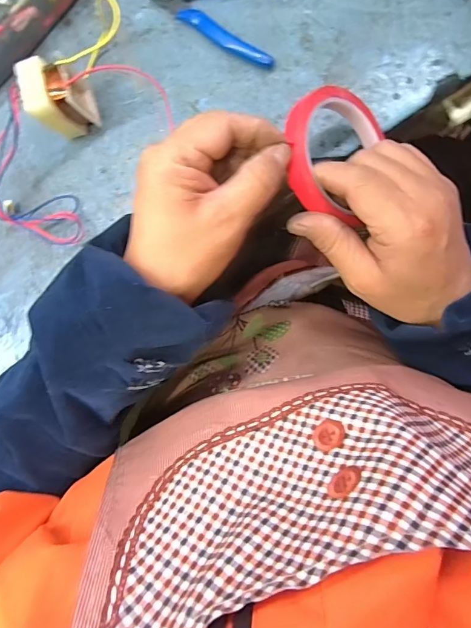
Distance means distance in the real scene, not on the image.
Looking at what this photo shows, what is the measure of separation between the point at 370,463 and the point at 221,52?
327 millimetres

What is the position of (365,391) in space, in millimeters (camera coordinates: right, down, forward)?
(70, 41, 231)

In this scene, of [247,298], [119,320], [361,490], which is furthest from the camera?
[247,298]

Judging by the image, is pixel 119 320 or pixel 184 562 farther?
pixel 119 320

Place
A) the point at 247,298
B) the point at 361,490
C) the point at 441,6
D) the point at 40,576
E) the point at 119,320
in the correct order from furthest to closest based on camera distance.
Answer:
the point at 247,298 → the point at 441,6 → the point at 119,320 → the point at 40,576 → the point at 361,490

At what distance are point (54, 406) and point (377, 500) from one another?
0.649ft

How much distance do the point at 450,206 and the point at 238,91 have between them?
0.196 m

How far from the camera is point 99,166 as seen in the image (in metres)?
0.358

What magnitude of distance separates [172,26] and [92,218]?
18.0 cm

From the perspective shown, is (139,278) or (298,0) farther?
(298,0)

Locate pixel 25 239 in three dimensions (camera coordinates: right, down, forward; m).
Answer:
(-0.189, -0.067, 0.370)

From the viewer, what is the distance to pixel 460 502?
6.49 inches

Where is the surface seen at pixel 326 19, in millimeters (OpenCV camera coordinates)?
(74, -240, 320)

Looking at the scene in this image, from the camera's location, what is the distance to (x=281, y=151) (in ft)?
0.825

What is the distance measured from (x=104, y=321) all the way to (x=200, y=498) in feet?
0.357

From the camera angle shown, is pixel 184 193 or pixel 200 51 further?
pixel 200 51

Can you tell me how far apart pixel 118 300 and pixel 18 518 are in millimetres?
162

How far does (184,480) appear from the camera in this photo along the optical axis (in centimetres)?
23.2

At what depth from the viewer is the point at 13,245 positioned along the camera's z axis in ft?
1.227

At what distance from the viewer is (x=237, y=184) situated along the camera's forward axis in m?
0.241

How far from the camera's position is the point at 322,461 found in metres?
0.207

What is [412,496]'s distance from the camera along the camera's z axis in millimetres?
166

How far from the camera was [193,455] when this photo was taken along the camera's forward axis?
0.795 feet
